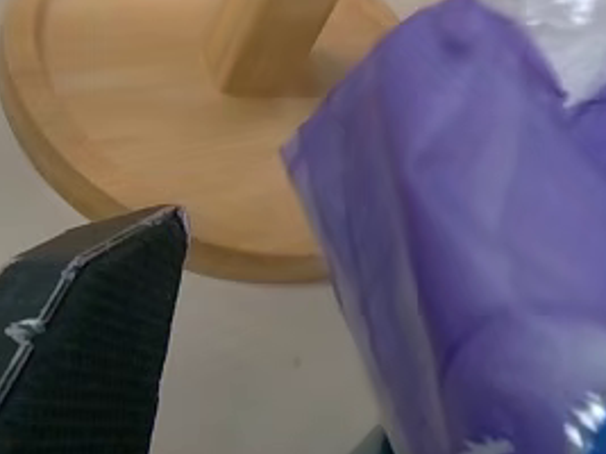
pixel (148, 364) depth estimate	0.095 meters
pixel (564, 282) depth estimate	0.085 meters
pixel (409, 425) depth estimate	0.089 meters
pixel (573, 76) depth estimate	0.107 meters
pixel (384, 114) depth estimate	0.101 meters
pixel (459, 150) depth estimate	0.096 meters
